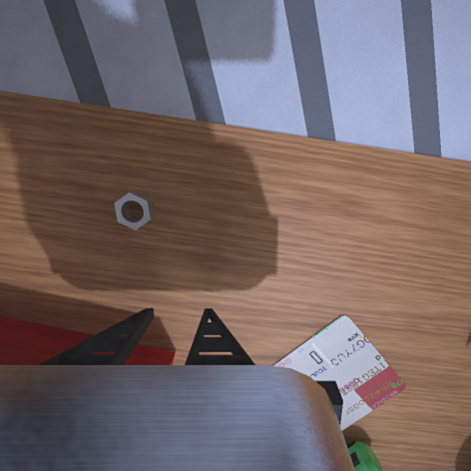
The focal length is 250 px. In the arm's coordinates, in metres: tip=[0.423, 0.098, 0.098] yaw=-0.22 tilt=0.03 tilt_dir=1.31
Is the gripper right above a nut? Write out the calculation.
Nut: pixel (127, 215)
Where the gripper would land: (187, 297)
Offset right in the picture: about -0.022 m
Offset up in the picture: about 0.038 m
Picture right, in the arm's axes = (cos(yaw), sin(yaw)) = (cos(-0.22), sin(-0.22)) = (0.976, -0.218)
Picture up, in the arm's axes = (-sin(yaw), cos(yaw)) = (0.218, 0.976)
Move = offset right * picture right + offset up * picture up = -0.022 * (0.976, -0.218) + 0.038 * (0.218, 0.976) = (-0.013, 0.042) m
Target = tip + move = (0.423, 0.098) + (-0.013, 0.042) = (0.410, 0.140) m
Length of the move = sqrt((-0.013)^2 + 0.042^2) = 0.044 m
Lined up (within 0.02 m)? 0.044 >= 0.02, so no
